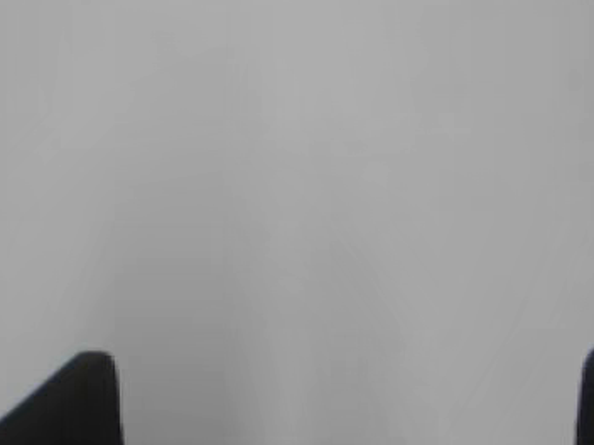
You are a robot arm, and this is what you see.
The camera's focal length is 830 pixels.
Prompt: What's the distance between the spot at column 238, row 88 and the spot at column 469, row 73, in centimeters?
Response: about 13.5cm

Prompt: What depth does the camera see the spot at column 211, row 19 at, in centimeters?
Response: about 50.4cm

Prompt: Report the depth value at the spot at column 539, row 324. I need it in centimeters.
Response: about 39.2cm

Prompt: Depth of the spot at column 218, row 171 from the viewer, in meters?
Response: about 0.443m

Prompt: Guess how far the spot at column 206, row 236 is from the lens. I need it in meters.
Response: about 0.421m

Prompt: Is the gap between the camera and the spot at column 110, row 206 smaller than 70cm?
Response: yes

